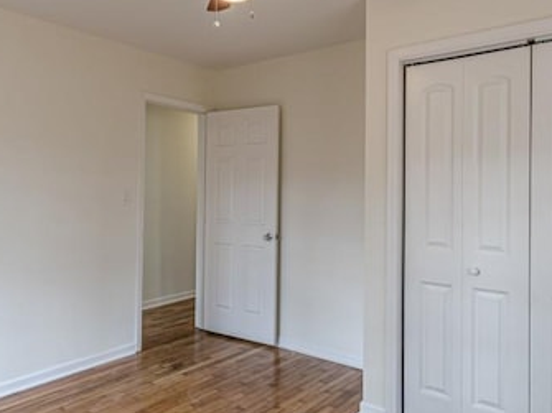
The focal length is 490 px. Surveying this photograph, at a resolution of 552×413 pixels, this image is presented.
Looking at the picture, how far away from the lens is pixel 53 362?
3388 mm

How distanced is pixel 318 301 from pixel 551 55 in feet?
7.85

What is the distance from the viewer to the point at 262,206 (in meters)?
4.27

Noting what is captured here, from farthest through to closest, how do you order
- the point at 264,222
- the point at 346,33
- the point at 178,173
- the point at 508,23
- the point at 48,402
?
the point at 178,173
the point at 264,222
the point at 346,33
the point at 48,402
the point at 508,23

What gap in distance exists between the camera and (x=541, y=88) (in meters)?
2.45

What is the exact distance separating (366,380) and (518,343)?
86 cm

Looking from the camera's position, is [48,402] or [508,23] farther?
[48,402]

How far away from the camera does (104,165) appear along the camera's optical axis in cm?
368

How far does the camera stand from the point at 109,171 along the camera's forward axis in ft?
12.2

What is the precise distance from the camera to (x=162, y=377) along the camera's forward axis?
3.46 meters

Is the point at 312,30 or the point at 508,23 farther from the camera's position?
the point at 312,30

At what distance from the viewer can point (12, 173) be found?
3100 millimetres

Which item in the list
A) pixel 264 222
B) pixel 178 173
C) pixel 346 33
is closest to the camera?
pixel 346 33

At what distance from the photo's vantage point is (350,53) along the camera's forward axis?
381 centimetres

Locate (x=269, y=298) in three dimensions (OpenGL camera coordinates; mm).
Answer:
(-72, -785, -4239)

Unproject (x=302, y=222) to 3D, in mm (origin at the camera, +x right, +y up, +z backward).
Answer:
(204, -132, -4119)

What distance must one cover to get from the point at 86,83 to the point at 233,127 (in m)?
1.37

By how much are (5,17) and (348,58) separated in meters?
2.44

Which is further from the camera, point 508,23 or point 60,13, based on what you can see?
point 60,13

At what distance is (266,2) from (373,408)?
98.2 inches

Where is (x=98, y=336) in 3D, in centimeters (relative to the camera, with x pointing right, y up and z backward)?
(-136, -99, -368)

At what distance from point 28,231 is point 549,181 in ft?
10.1

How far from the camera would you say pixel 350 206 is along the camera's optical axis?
3.86m
